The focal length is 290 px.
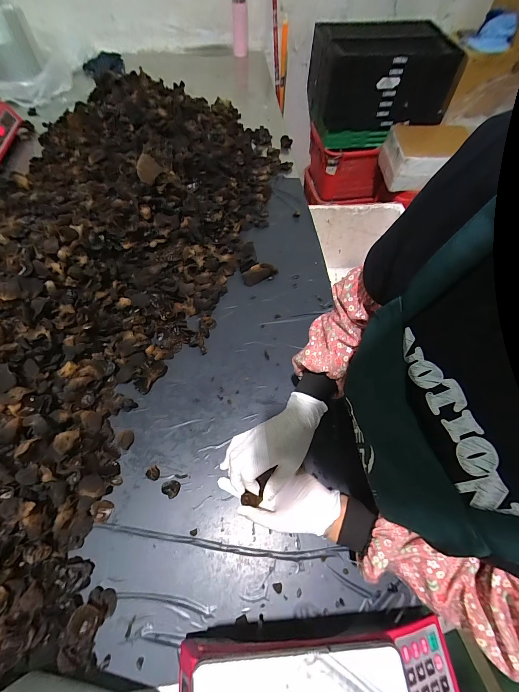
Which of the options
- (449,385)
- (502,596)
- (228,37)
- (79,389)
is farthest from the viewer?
(228,37)

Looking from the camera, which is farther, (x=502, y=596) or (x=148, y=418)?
(x=148, y=418)

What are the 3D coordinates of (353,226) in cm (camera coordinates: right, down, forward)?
(37.4, -47.4, 114.7)

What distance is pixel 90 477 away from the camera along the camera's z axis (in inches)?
18.18

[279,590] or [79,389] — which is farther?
[79,389]

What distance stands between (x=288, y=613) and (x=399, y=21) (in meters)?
2.193

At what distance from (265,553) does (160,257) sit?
2.008 ft

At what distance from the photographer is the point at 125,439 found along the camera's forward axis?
20.62 inches

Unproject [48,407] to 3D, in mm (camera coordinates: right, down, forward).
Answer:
(-362, 105, 496)

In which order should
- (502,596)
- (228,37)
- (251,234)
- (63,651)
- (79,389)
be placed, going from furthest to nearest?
(228,37) > (251,234) > (79,389) > (63,651) > (502,596)

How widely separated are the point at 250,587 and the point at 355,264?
4.078 feet

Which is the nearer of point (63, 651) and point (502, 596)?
point (502, 596)

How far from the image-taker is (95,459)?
487 mm

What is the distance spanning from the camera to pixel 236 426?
533 mm

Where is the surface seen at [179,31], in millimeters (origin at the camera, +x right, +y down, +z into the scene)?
(-378, -1478, 1360)

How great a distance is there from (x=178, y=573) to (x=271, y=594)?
0.138 metres

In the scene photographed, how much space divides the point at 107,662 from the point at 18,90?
1.762m

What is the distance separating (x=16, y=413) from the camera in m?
0.466

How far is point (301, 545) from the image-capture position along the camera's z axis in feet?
1.454

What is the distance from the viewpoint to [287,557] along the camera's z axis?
435 mm

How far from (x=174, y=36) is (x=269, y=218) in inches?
53.37

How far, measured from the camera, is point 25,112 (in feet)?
3.881

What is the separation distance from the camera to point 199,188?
730mm
